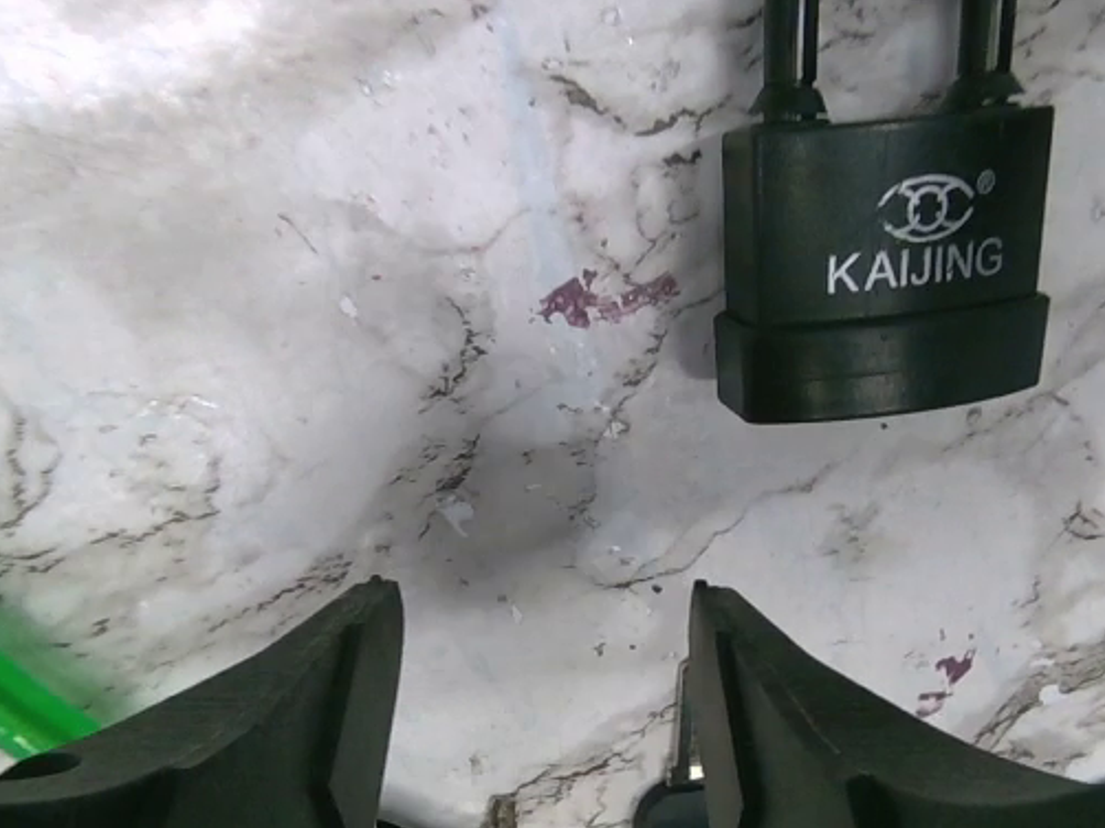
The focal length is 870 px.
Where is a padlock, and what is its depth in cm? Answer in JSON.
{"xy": [881, 241], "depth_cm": 13.7}
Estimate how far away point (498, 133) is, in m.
0.144
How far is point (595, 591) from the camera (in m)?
0.185
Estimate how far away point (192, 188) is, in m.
0.138
